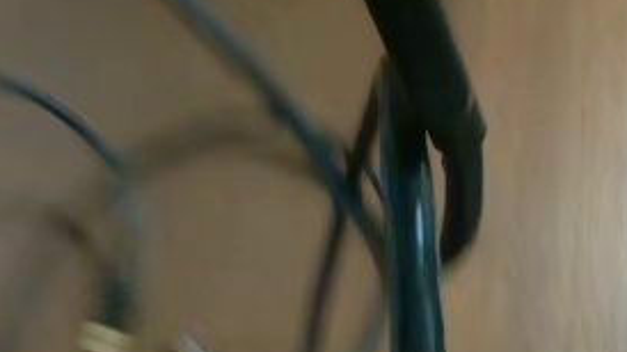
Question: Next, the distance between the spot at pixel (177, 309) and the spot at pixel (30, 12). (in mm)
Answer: 225

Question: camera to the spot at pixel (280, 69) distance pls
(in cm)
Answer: 39.6

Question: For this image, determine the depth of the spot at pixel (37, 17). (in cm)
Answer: 45.8

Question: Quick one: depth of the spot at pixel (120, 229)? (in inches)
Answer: 14.3

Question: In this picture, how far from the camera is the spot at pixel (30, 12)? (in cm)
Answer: 46.1

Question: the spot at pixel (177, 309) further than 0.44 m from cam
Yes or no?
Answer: No

